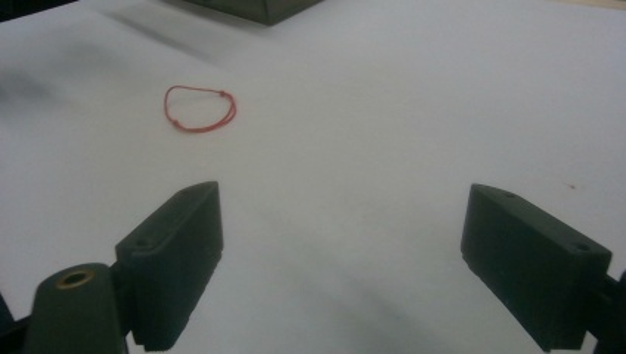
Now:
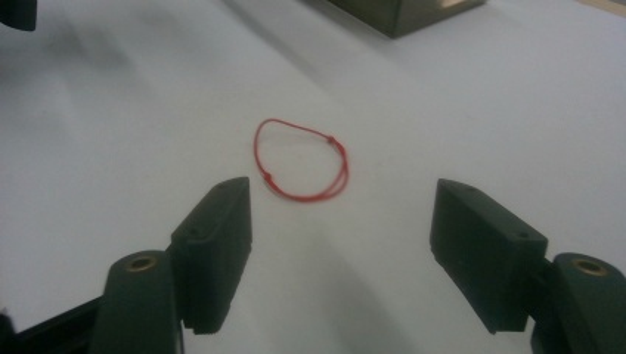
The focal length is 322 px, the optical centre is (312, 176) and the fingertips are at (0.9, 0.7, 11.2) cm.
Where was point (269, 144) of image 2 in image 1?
[177, 106]
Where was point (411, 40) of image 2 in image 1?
[286, 25]
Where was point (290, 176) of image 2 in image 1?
[192, 119]
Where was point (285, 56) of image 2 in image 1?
[185, 51]
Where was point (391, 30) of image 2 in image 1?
[266, 18]
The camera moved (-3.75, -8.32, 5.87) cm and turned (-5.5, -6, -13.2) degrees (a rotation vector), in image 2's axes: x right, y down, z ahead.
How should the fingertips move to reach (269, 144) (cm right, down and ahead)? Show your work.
Same point in image 1: (177, 106)
Lens distortion: small
Corrected for the turn = (177, 106) rotated by (5.5, 6, 13.2) degrees = (234, 51)
Disparity in y = 51 - 144 = -93 px
Pixels from centre = 51 - 176 = -125 px
Depth = (focal length * move down - pixels from centre * move ahead) / disparity = (322 * (-8.32) - (-125) * 5.87) / (-93) = (-2679.04 - (-733.75)) / (-93) = -1945.29 / (-93) = 20.9 cm
Right of the camera = (x - centre x) * depth / focal length = (269 - 312) * 20.9 / 322 = -2.8 cm
Down from the camera = (y - centre y) * depth / focal length = (144 - 176) * 20.9 / 322 = -2.1 cm
From the fingertips = (right, down, depth) - fingertips = (-2.8, -2.1, 20.9) - (0.9, 0.7, 11.2) = (-3.7, -2.8, 9.7) cm
Is that point where the fingertips would close? no
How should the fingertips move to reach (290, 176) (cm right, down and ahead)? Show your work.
Same point in image 1: (192, 119)
Lens distortion: small
Corrected for the turn = (192, 119) rotated by (5.5, 6, 13.2) degrees = (246, 67)
Disparity in y = 67 - 176 = -109 px
Pixels from centre = 67 - 176 = -109 px
Depth = (focal length * move down - pixels from centre * move ahead) / disparity = (322 * (-8.32) - (-109) * 5.87) / (-109) = (-2679.04 - (-639.83)) / (-109) = -2039.21 / (-109) = 18.7 cm
Right of the camera = (x - centre x) * depth / focal length = (290 - 312) * 18.7 / 322 = -1.3 cm
Down from the camera = (y - centre y) * depth / focal length = (176 - 176) * 18.7 / 322 = 0.0 cm
From the fingertips = (right, down, depth) - fingertips = (-1.3, 0.0, 18.7) - (0.9, 0.7, 11.2) = (-2.2, -0.7, 7.5) cm
Is that point where the fingertips would close? no
